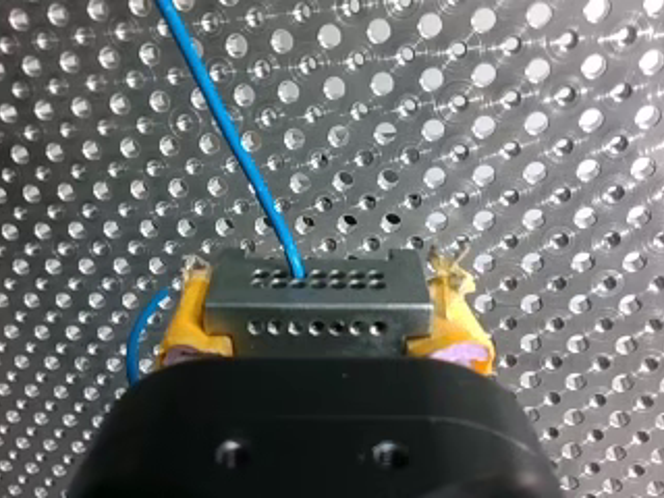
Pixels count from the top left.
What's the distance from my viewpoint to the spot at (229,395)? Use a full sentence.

The z-distance from the camera to the spot at (229,395) is 0.081 m.

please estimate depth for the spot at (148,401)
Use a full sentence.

From where the picture was taken, the spot at (148,401) is about 0.080 m away.

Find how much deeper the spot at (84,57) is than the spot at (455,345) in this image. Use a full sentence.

From the camera, the spot at (84,57) is more distant than the spot at (455,345) by 0.160 m.

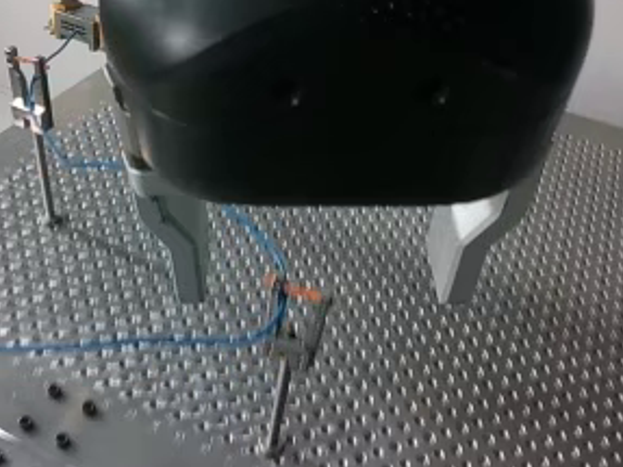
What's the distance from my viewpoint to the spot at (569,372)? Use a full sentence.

The z-distance from the camera to the spot at (569,372) is 0.561 m.

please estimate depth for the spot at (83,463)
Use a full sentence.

From where the picture was taken, the spot at (83,463) is about 0.432 m away.

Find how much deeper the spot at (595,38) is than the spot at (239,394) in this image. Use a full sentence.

From the camera, the spot at (595,38) is more distant than the spot at (239,394) by 0.786 m.

